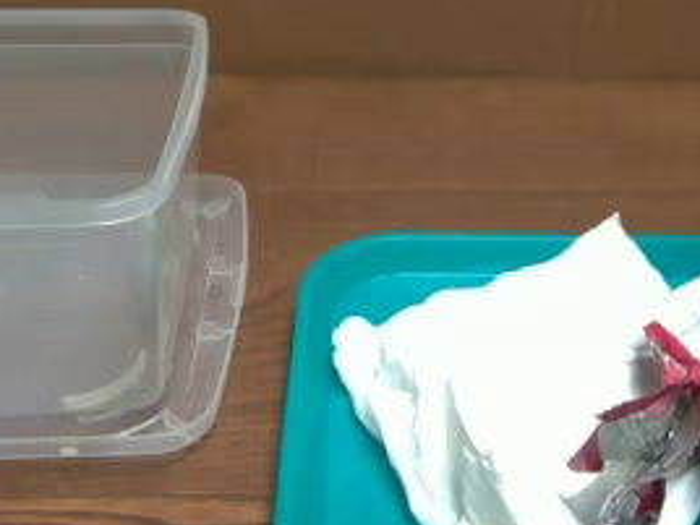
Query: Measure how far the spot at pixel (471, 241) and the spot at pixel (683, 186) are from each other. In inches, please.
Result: Somewhere around 6.4 in.
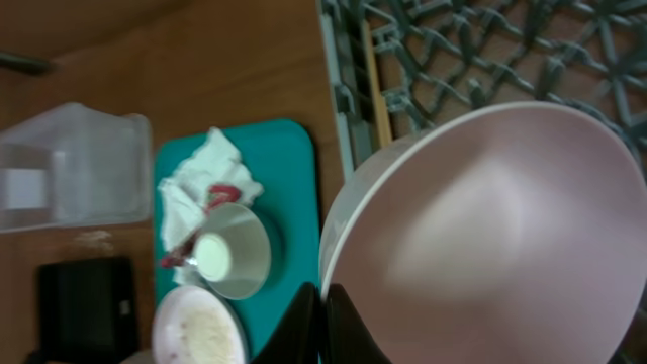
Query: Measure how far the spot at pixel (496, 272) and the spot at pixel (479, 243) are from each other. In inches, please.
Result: Somewhere around 0.6 in.
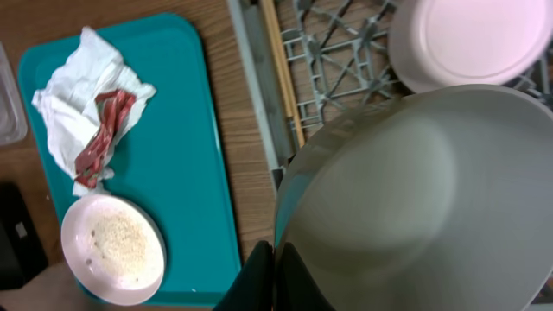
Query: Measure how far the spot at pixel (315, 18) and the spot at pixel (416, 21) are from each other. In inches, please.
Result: Somewhere around 4.9 in.
